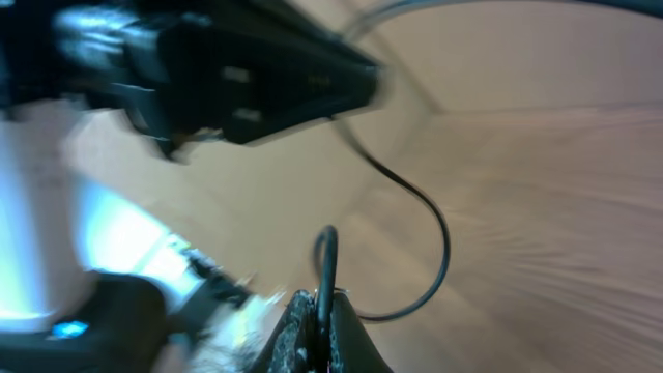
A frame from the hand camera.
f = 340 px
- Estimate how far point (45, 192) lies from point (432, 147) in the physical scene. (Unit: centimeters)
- I'd say 78.9cm.
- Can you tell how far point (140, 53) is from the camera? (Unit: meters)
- Roughly 0.128m.
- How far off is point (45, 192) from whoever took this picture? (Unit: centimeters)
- Close to 24.3cm.
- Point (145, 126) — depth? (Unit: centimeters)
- 15.4cm, roughly.
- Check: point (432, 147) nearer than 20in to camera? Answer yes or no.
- No.
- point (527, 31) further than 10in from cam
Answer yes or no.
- Yes.
